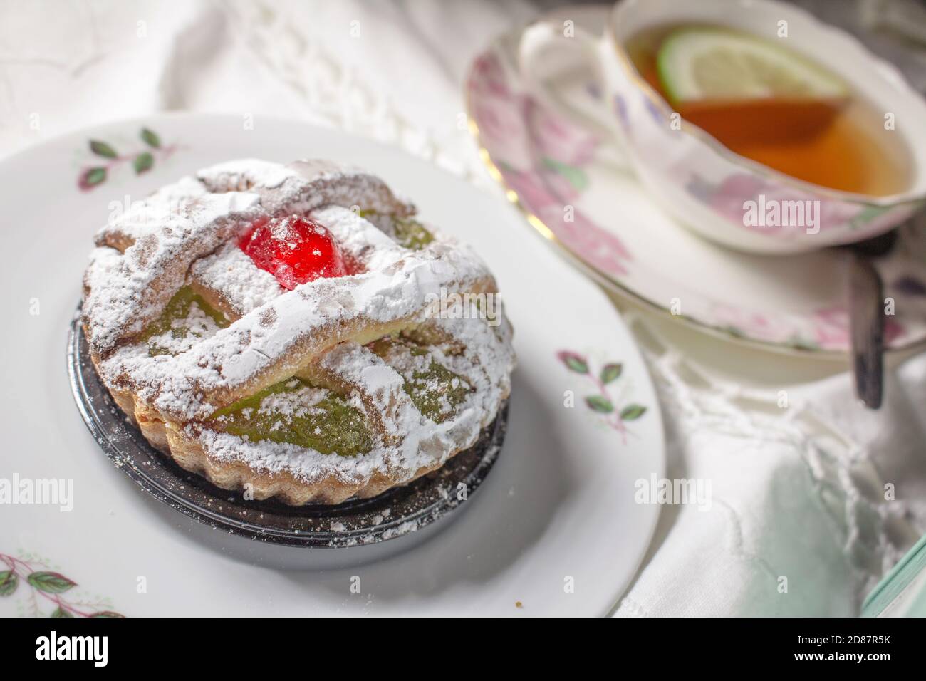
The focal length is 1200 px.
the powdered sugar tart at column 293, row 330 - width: 7.5 centimetres
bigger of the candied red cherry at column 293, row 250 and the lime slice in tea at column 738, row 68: The lime slice in tea
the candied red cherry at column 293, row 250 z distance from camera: 21.1 centimetres
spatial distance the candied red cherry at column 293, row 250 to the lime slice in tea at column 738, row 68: 15.2 centimetres
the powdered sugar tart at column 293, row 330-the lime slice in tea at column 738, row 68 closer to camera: The powdered sugar tart
